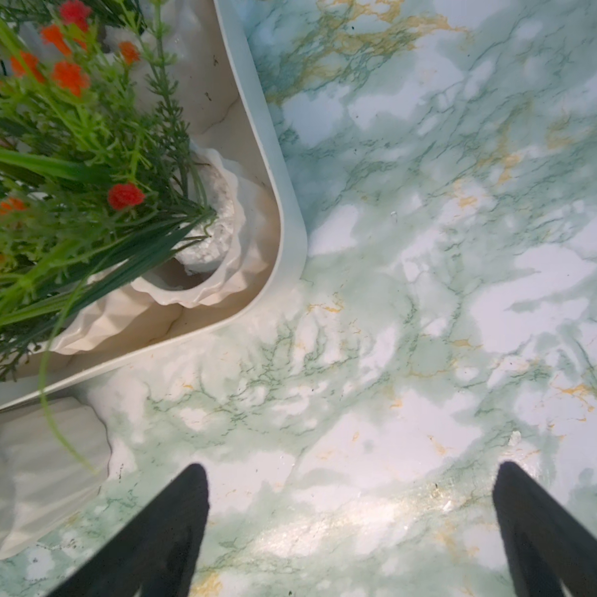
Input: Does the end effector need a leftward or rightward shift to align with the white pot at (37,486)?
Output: left
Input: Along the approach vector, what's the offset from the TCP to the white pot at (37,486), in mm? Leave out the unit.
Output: 80
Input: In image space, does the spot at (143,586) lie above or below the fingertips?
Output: Below.
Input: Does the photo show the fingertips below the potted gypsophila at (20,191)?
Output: Yes.
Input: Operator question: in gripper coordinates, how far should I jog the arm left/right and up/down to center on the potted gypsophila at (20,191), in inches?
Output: 4.3 left, then 2.6 up
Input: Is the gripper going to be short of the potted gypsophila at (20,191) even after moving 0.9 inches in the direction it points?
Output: Yes.
